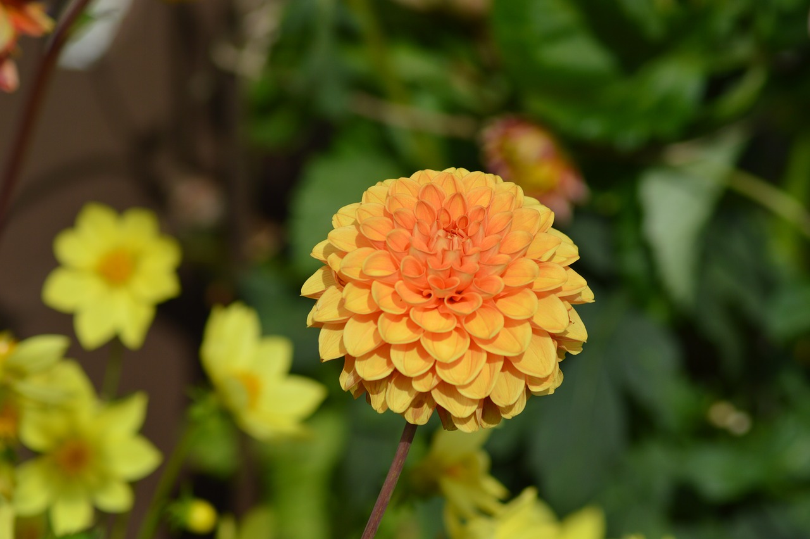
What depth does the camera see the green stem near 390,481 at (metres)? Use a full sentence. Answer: From the viewpoint of this photo, the green stem near 390,481 is 0.298 m away.
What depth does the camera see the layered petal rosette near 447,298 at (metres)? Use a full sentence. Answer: From the viewpoint of this photo, the layered petal rosette near 447,298 is 0.331 m away.
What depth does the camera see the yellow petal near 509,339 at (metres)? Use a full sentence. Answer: From the viewpoint of this photo, the yellow petal near 509,339 is 0.312 m away.
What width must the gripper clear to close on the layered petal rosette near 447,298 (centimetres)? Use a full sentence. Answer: The layered petal rosette near 447,298 has a width of 8.3 cm.
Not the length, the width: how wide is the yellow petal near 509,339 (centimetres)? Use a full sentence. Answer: The breadth of the yellow petal near 509,339 is about 1.5 cm.
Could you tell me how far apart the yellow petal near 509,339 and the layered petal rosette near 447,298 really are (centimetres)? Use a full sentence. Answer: The yellow petal near 509,339 and the layered petal rosette near 447,298 sit about 2.8 cm from each other.
